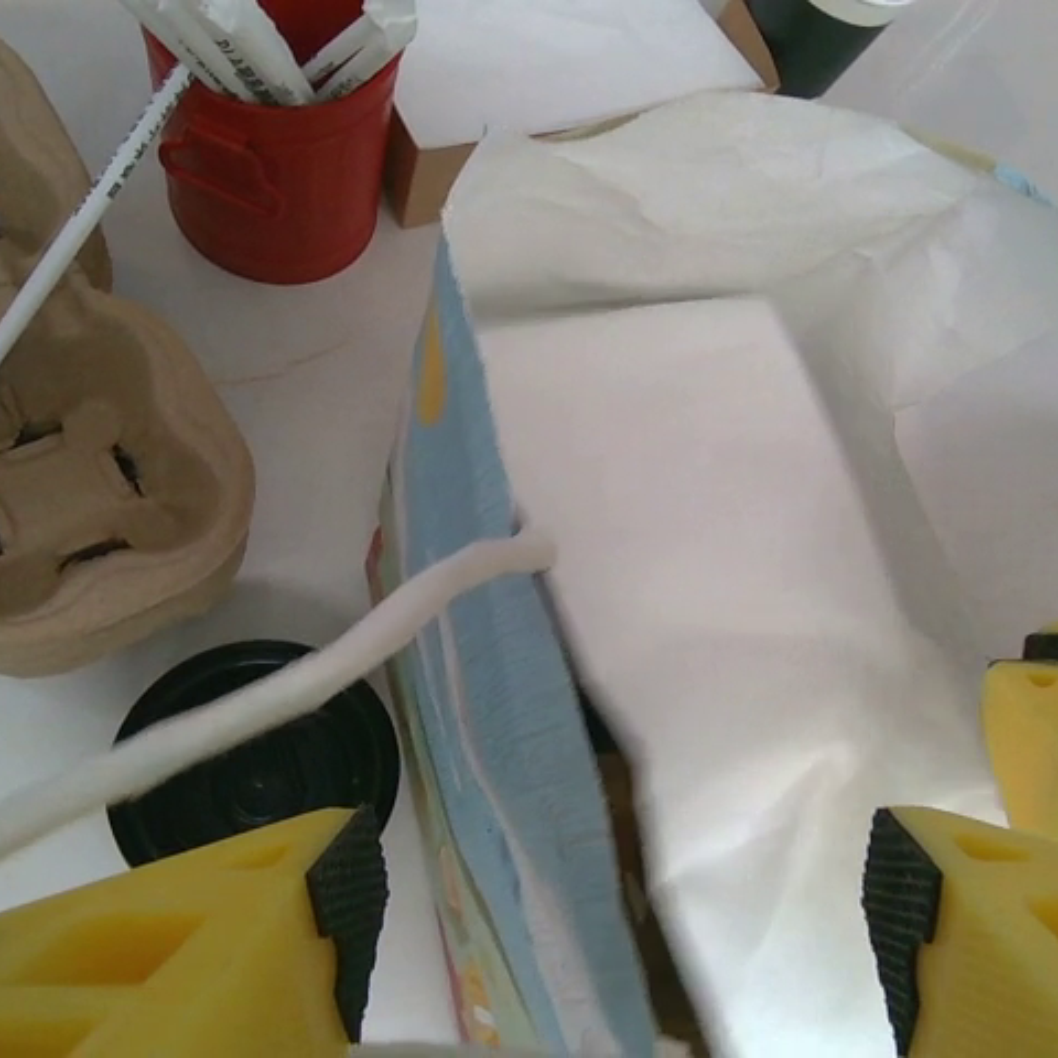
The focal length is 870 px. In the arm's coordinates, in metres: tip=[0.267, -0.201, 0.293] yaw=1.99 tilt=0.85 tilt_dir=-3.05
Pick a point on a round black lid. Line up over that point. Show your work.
Round black lid: pixel (256, 761)
Spot straight below the gripper: (378, 839)
Gap right in the image ≈ -0.046 m
Gap up in the image ≈ 0.025 m
Image right, in the arm's axes = (cos(yaw), sin(yaw)) = (cos(1.99), sin(1.99)) = (-0.407, 0.913)
Image up, in the arm's axes = (-sin(yaw), cos(yaw)) = (-0.913, -0.407)
Move = gap right × image right + gap up × image up = -0.046 × (-0.407, 0.913) + 0.025 × (-0.913, -0.407) = (-0.004, -0.052) m
Target = tip + move = (0.267, -0.201) + (-0.004, -0.052) = (0.263, -0.253) m
Distance to move = √((-0.004)² + (-0.052)²) = 0.052 m
Lined up before moving (within 0.02 m)? 0.052 ≥ 0.02, so no
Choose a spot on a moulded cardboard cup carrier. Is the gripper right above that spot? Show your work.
Moulded cardboard cup carrier: pixel (34, 441)
Spot straight below the gripper: (378, 839)
Gap right in the image ≈ -0.128 m
Gap up in the image ≈ 0.126 m
Image right, in the arm's axes = (cos(yaw), sin(yaw)) = (cos(1.99), sin(1.99)) = (-0.407, 0.913)
Image up, in the arm's axes = (-sin(yaw), cos(yaw)) = (-0.913, -0.407)
Move = gap right × image right + gap up × image up = -0.128 × (-0.407, 0.913) + 0.126 × (-0.913, -0.407) = (-0.063, -0.168) m
Target = tip + move = (0.267, -0.201) + (-0.063, -0.168) = (0.204, -0.369) m
Distance to move = √((-0.063)² + (-0.168)²) = 0.179 m
Lined up (within 0.02 m)? 0.179 ≥ 0.02, so no
